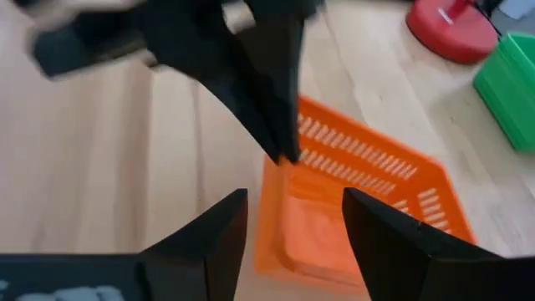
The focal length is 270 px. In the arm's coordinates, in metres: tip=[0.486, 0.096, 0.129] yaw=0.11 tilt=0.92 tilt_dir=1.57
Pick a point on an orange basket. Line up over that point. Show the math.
Orange basket: pixel (352, 157)
Going straight down, the gripper lands at: (259, 257)
Gap right in the picture ≈ 0.066 m
Gap up in the picture ≈ 0.066 m
Picture right, in the arm's axes = (cos(yaw), sin(yaw)) = (cos(0.11), sin(0.11)) = (0.994, 0.110)
Picture up, in the arm's axes = (-sin(yaw), cos(yaw)) = (-0.110, 0.994)
Move = gap right × picture right + gap up × picture up = 0.066 × (0.994, 0.110) + 0.066 × (-0.110, 0.994) = (0.058, 0.073) m
Goal = tip + move = (0.486, 0.096) + (0.058, 0.073) = (0.544, 0.169) m
Distance to move = √(0.058² + 0.073²) = 0.093 m
Lined up to begin with (within 0.02 m)? 0.093 ≥ 0.02, so no
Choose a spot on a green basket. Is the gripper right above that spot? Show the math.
Green basket: pixel (504, 80)
Going straight down, the gripper lands at: (259, 257)
Gap right in the picture ≈ 0.308 m
Gap up in the picture ≈ 0.216 m
Picture right, in the arm's axes = (cos(yaw), sin(yaw)) = (cos(0.11), sin(0.11)) = (0.994, 0.110)
Picture up, in the arm's axes = (-sin(yaw), cos(yaw)) = (-0.110, 0.994)
Move = gap right × picture right + gap up × picture up = 0.308 × (0.994, 0.110) + 0.216 × (-0.110, 0.994) = (0.282, 0.249) m
Goal = tip + move = (0.486, 0.096) + (0.282, 0.249) = (0.768, 0.345) m
Distance to move = √(0.282² + 0.249²) = 0.376 m
Lined up (within 0.02 m)? 0.376 ≥ 0.02, so no
